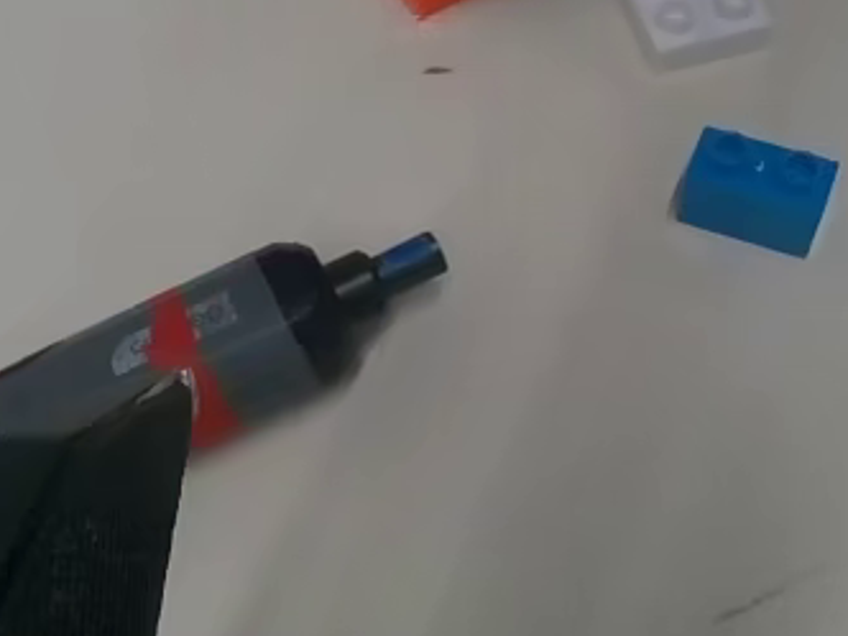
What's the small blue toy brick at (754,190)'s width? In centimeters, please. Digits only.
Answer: 2.2
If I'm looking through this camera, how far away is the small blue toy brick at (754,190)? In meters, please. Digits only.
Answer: 0.228
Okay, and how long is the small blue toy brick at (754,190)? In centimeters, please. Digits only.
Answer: 3.1
